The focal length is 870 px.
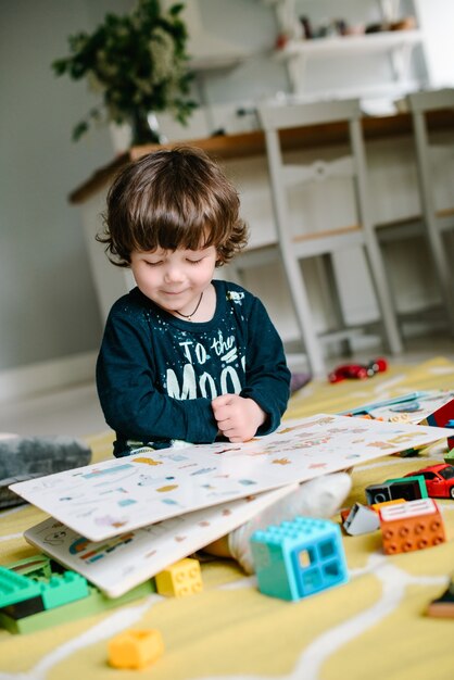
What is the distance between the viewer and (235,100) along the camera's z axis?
4281mm

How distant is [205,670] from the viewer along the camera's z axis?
2.15 feet

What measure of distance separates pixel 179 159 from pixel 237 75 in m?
3.27

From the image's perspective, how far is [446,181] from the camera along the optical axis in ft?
11.0

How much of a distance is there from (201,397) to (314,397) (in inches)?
37.5

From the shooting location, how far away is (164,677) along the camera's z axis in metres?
0.65

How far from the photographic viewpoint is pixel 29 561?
100cm

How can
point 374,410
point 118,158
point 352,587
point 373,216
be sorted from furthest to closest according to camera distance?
point 373,216 > point 118,158 > point 374,410 > point 352,587

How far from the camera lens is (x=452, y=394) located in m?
1.35

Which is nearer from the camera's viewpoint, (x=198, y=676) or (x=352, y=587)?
(x=198, y=676)

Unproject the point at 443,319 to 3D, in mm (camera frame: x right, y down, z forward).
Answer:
(715, -66, 2857)

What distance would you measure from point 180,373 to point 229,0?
3.48m

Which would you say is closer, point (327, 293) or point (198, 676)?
point (198, 676)

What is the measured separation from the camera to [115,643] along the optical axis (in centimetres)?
69

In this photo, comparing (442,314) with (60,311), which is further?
(60,311)

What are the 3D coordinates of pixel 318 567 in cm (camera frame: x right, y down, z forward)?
(8, 20, 78)

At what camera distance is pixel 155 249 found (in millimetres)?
1106

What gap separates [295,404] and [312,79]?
8.99ft

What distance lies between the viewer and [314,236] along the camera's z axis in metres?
2.73

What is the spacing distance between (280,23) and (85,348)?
1874mm

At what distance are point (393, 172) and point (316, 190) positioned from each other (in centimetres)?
34

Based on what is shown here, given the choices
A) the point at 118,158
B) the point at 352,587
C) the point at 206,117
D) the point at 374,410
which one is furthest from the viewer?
the point at 206,117

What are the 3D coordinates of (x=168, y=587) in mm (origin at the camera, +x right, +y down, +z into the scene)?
(-57, 241, 846)
